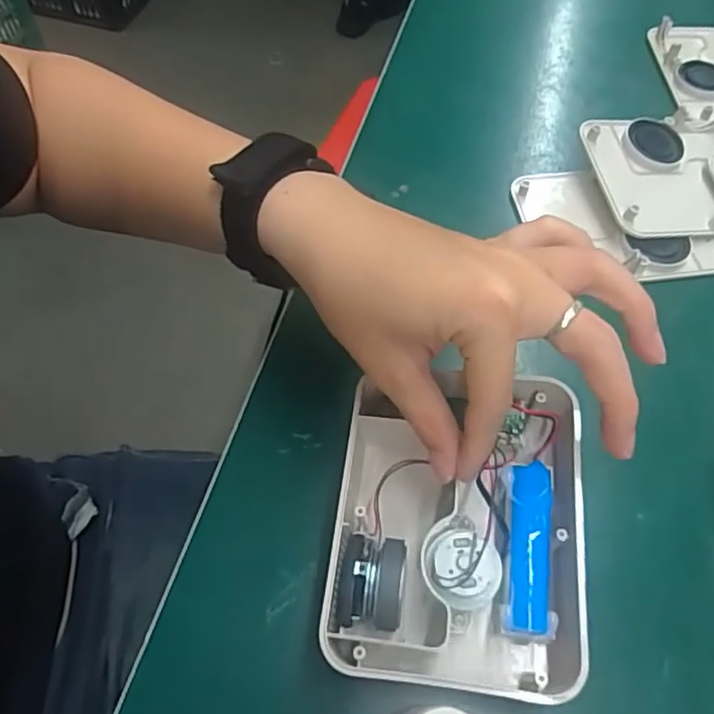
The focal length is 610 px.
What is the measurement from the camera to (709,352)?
34.0 centimetres

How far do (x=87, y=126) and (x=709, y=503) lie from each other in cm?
35.1

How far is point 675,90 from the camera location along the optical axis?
0.466 m

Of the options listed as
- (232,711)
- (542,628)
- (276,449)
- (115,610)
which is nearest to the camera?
(542,628)

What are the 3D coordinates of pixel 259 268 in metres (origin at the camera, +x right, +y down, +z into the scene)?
(-0.043, -0.040, 0.273)

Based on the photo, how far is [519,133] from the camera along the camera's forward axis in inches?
17.24

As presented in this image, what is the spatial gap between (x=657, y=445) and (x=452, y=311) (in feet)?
0.553

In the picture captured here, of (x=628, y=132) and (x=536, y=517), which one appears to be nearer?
(x=536, y=517)

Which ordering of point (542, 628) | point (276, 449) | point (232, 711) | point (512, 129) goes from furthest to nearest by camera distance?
point (512, 129) → point (276, 449) → point (232, 711) → point (542, 628)

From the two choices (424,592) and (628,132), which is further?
(628,132)

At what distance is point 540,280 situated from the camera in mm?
220

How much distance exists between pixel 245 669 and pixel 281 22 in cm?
192.6

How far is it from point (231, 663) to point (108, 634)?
168 mm

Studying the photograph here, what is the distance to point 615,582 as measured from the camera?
0.911 ft

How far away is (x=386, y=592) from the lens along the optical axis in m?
0.245

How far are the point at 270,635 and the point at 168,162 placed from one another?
21.9cm

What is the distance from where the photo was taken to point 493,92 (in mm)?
460

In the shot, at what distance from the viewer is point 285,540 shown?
0.292 meters

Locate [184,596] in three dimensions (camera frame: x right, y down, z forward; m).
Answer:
(-0.076, 0.106, 0.277)

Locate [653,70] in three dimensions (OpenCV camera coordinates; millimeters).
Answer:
(242, -234, 484)

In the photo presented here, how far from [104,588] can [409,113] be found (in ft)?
1.302

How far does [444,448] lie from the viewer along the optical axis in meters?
0.246
